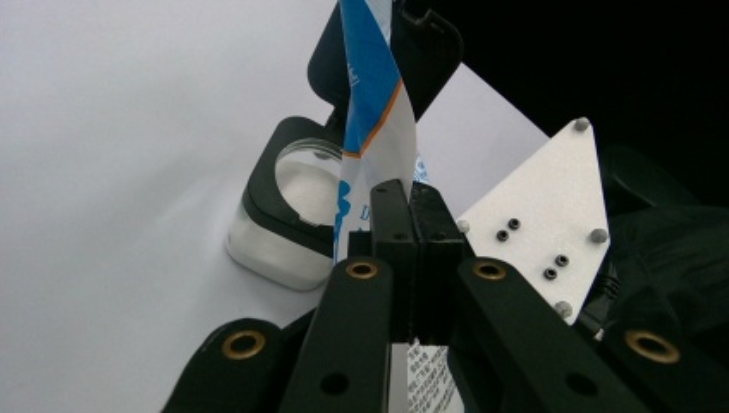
**Question:** So how far is point (83, 80) from point (40, 33) (inches)? Tell me briefly.
**Answer:** About 1.8 in, straight-line.

**Question:** Tell me the distance from the camera to point (83, 80). (Unit: inches) Tell me briefly.
**Answer:** Somewhere near 10.2 in.

**Question:** From the camera, how far is point (69, 302) (inches)? Answer in a sentence.
**Answer:** The camera is 7.8 in from point (69, 302).

**Question:** please estimate depth for point (114, 289)
(Unit: inches) Tell me briefly.
**Answer:** Roughly 8.3 in.

**Question:** Checking: how far is point (69, 302) from point (165, 363) (inches)? Answer in a sentence.
**Answer:** It's about 2.4 in.

**Question:** What is the depth separation between point (40, 33) and point (293, 54), the farther of the two (inches)? Answer in a sentence.
**Answer:** It's 4.2 in deeper.

**Question:** Tell me: point (165, 363) or point (669, 198), which is nearer the camera? Answer in a sentence.
**Answer:** That's point (165, 363).

